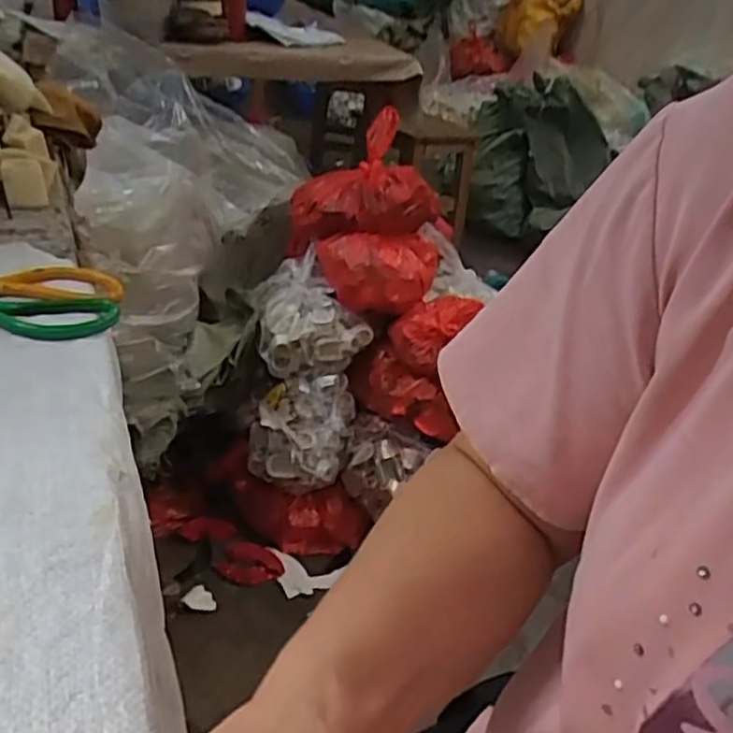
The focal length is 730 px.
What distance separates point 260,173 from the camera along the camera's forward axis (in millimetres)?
1518

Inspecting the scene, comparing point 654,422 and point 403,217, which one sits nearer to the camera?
point 654,422

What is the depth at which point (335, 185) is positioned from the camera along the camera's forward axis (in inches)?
54.64

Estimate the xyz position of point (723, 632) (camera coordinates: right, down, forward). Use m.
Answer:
(0.103, 0.077, 0.211)

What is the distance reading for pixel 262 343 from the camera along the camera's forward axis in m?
1.332

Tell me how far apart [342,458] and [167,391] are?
0.336 meters

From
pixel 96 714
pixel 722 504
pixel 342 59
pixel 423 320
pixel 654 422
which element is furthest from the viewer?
pixel 342 59

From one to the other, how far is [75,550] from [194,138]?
1.130 m

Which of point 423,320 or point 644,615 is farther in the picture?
point 423,320

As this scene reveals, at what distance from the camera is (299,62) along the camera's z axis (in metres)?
1.761

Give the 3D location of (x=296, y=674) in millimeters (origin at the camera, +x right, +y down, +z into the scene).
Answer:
(-21, 92, 218)

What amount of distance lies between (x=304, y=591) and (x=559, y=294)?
1.071m

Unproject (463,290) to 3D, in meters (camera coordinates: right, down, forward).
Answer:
(0.194, -0.153, 1.466)

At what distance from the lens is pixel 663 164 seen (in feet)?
0.861

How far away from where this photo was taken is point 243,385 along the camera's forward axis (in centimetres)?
139.1

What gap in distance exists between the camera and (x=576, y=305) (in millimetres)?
284

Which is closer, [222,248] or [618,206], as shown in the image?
[618,206]

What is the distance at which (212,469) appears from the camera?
137.7 centimetres

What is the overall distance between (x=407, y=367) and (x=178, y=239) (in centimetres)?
45.7

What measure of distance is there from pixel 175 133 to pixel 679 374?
1266 millimetres

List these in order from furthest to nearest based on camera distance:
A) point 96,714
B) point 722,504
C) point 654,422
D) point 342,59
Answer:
1. point 342,59
2. point 96,714
3. point 654,422
4. point 722,504

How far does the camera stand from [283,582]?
1.266m

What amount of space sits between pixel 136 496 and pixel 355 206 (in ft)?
3.363
